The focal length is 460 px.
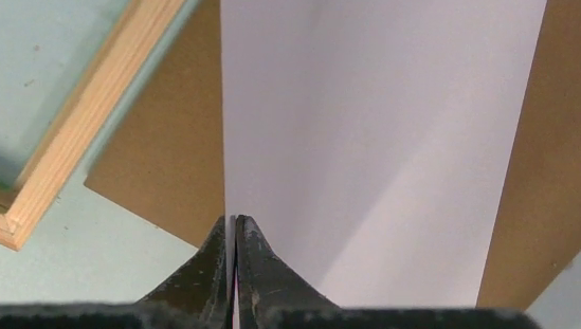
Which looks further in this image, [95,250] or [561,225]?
[561,225]

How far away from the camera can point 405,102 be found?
9.83 inches

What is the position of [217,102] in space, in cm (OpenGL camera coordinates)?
(-3.9, 3.3, -23.6)

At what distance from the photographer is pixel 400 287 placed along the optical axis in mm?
291

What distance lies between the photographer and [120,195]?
0.781 ft

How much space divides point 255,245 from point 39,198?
0.152m

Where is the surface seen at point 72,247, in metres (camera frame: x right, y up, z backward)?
(-0.123, -0.046, -0.242)

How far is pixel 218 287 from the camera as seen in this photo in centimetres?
8.7

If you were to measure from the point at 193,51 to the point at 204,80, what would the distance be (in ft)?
0.052

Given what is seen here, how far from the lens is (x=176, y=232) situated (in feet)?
0.831

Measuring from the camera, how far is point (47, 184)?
211 mm

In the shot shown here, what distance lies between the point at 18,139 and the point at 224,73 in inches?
4.34

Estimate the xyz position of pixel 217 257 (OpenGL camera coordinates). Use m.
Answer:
(-0.017, -0.021, -0.103)

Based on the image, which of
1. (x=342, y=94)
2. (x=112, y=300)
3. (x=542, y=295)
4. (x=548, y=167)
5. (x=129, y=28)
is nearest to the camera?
(x=129, y=28)

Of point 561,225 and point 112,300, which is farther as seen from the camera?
point 561,225

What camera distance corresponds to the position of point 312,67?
0.223 metres

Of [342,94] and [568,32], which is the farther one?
[568,32]

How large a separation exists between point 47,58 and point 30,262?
0.376 ft

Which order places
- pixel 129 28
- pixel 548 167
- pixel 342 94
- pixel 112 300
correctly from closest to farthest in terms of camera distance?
pixel 129 28 → pixel 342 94 → pixel 112 300 → pixel 548 167

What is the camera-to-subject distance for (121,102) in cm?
22.4

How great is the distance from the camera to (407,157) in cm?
26.1

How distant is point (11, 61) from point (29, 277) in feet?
0.396

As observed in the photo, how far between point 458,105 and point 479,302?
0.148 meters
